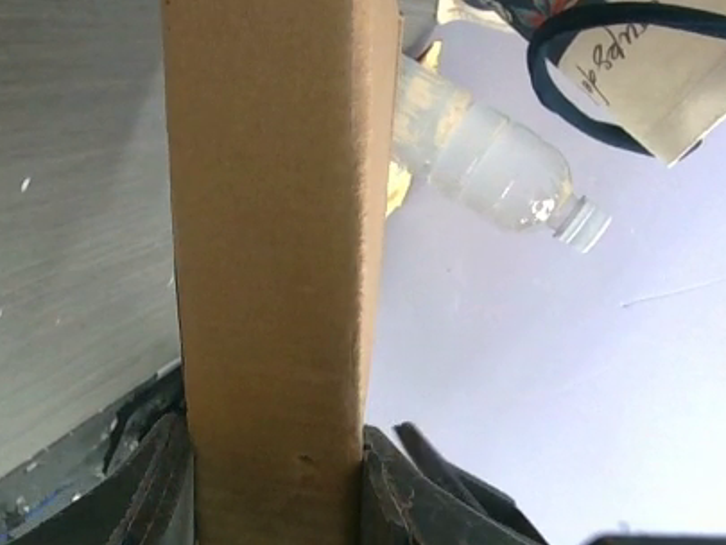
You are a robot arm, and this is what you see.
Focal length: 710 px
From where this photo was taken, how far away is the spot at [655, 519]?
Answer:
Approximately 0.806 meters.
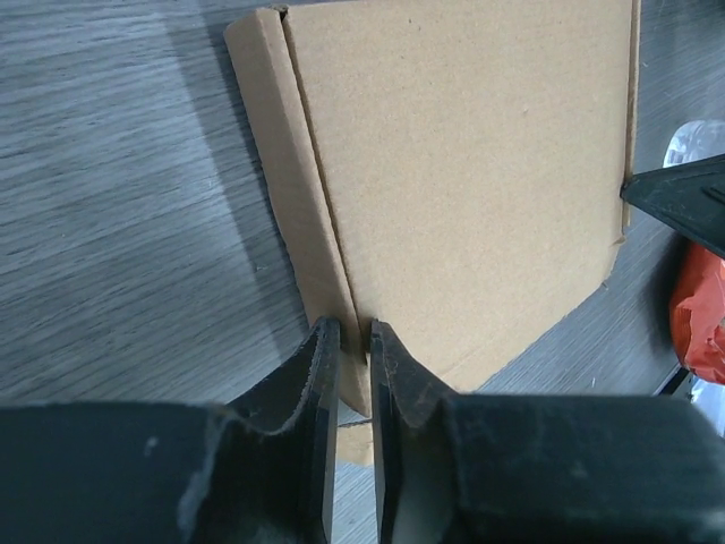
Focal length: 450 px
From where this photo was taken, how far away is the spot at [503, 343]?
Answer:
Approximately 0.225 meters.
